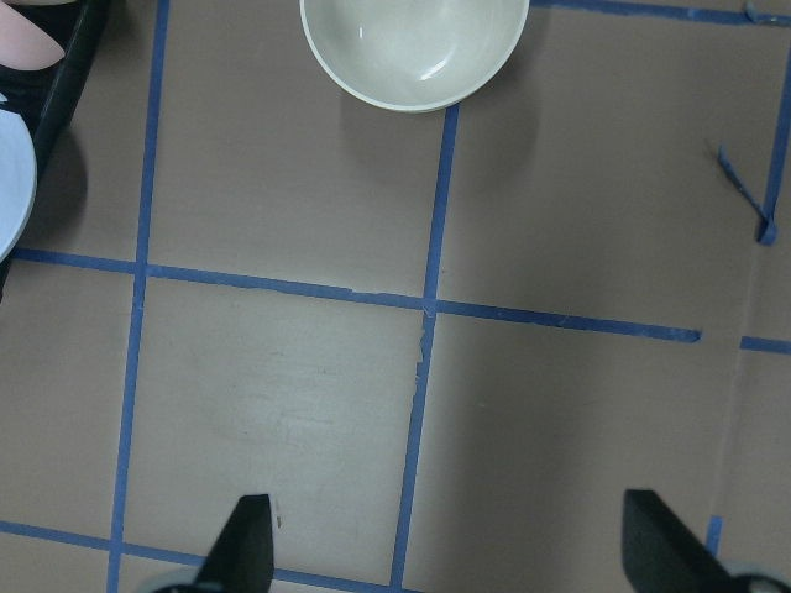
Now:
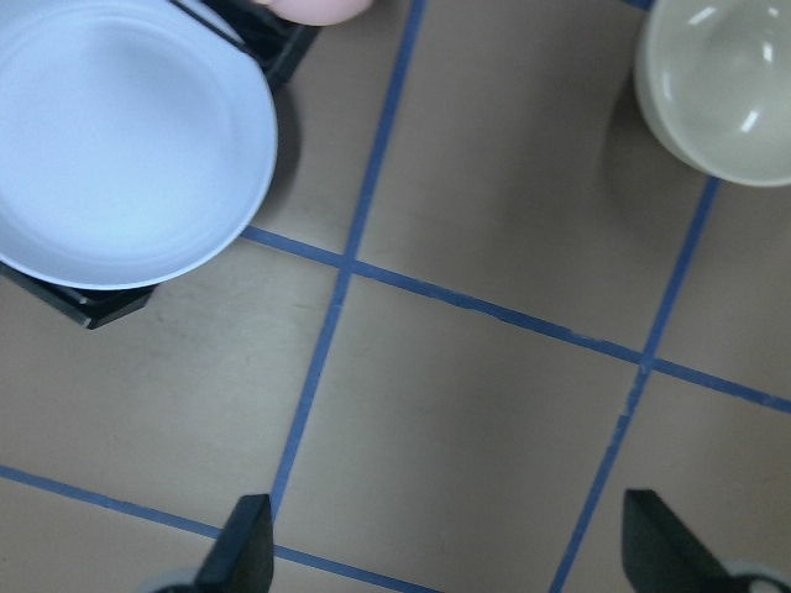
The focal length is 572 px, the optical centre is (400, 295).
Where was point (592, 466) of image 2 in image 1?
[406, 422]
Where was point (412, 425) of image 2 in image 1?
[226, 408]
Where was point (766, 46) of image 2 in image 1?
out of view
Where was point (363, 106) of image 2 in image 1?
[129, 133]
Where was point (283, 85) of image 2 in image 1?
[64, 130]
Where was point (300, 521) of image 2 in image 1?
[146, 520]
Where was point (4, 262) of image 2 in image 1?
out of view
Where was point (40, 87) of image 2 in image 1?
out of view
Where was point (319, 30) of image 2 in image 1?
[82, 82]
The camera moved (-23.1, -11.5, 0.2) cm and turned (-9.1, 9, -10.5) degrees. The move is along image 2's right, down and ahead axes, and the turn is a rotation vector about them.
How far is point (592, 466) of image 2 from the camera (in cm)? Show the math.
In image 1: (406, 422)
Lens distortion: small
Corrected for the turn = (406, 422) rotated by (9.1, -9, 10.5) degrees = (302, 321)
Shift in x = 302 - 592 = -290 px
Pixels from centre = 302 - 400 = -98 px
Depth = (focal length * move right - pixels from centre * move ahead) / shift = (572 * (-23.1) - (-98) * 0.2) / (-290) = (-13213.2 - (-19.6)) / (-290) = -13193.6 / (-290) = 45.5 cm
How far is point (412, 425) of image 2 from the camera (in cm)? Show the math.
In image 1: (226, 408)
Lens distortion: small
Corrected for the turn = (226, 408) rotated by (9.1, -9, 10.5) degrees = (115, 277)
Shift in x = 115 - 412 = -297 px
Pixels from centre = 115 - 400 = -285 px
Depth = (focal length * move right - pixels from centre * move ahead) / shift = (572 * (-23.1) - (-285) * 0.2) / (-297) = (-13213.2 - (-57)) / (-297) = -13156.2 / (-297) = 44.3 cm
